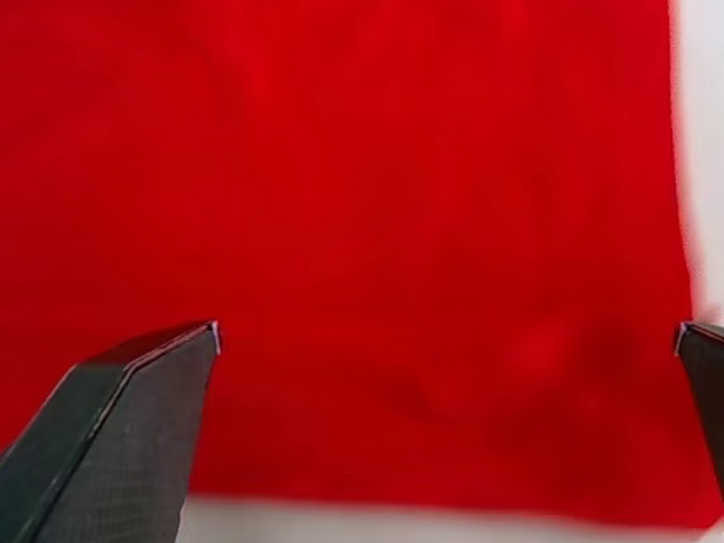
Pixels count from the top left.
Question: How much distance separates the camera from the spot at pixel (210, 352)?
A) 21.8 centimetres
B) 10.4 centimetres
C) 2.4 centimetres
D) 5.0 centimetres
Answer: B) 10.4 centimetres

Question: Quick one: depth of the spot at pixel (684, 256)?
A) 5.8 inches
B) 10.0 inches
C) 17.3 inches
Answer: A) 5.8 inches

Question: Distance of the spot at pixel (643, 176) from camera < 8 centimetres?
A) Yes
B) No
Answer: B) No

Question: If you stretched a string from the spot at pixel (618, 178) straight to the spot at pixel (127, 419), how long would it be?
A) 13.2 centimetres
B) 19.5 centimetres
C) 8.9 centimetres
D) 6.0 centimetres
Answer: A) 13.2 centimetres

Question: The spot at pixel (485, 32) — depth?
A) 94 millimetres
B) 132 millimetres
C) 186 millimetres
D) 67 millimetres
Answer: C) 186 millimetres

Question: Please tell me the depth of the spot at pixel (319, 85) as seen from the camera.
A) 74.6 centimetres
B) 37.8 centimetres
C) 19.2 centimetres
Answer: C) 19.2 centimetres

